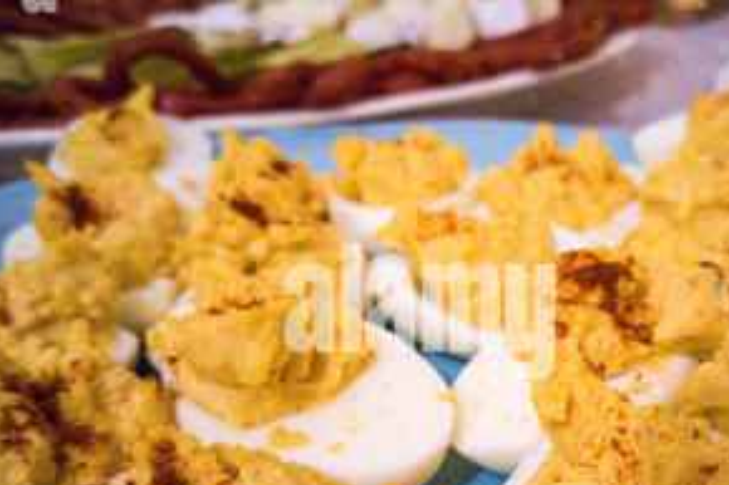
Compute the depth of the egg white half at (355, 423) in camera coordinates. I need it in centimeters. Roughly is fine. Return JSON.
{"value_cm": 15}
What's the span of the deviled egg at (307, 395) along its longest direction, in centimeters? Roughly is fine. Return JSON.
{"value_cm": 6}
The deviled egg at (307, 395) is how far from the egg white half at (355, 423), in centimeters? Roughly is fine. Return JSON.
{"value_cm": 1}
